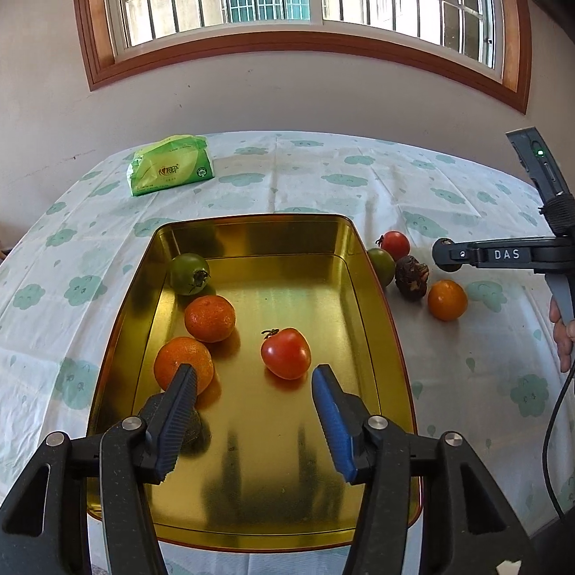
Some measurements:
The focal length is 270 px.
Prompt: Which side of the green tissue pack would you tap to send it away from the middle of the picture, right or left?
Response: Right

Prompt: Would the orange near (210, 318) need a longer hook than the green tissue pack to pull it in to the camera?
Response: No

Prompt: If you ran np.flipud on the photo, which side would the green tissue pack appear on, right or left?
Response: Left

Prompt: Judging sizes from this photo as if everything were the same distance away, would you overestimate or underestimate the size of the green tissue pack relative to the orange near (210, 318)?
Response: Underestimate

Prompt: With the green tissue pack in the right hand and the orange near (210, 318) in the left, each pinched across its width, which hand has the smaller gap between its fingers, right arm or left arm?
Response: Left arm

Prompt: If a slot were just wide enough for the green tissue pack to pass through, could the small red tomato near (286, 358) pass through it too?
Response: Yes

